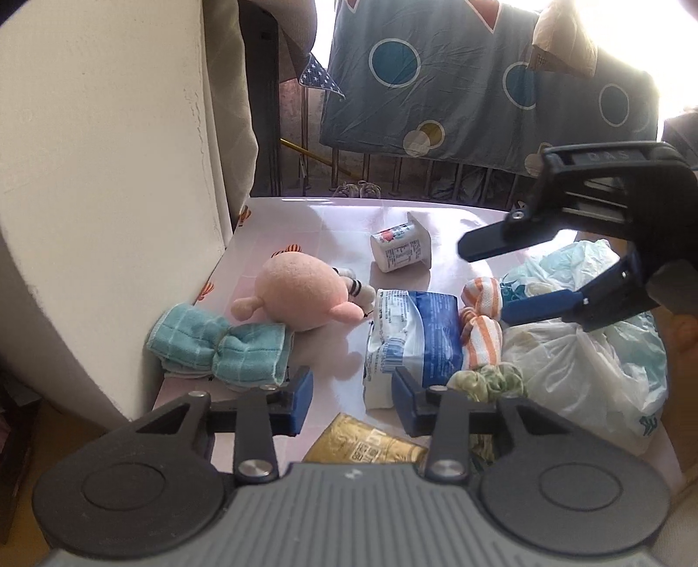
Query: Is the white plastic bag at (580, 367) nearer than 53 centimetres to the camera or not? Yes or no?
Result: Yes
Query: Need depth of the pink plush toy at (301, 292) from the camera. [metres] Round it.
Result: 0.30 metres
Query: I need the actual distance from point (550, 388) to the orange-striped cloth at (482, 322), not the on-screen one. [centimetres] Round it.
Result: 9 centimetres
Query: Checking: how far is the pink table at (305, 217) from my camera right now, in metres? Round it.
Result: 0.51 metres
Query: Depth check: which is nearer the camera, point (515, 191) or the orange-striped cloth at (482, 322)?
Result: The orange-striped cloth at (482, 322)
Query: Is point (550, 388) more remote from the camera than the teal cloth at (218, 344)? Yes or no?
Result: No
